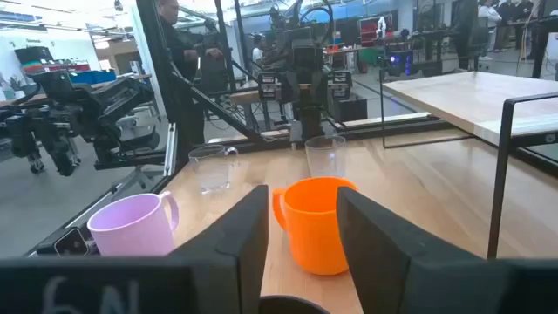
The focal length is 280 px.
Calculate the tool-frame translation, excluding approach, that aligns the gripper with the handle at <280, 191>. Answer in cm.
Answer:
1.0cm to the left; 10.9cm down.
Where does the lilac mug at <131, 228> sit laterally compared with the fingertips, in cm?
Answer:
17.5cm to the left.
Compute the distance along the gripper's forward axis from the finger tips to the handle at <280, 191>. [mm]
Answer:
219mm.
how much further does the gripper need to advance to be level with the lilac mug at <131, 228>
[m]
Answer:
0.169m.
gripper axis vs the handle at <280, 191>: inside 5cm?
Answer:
No.
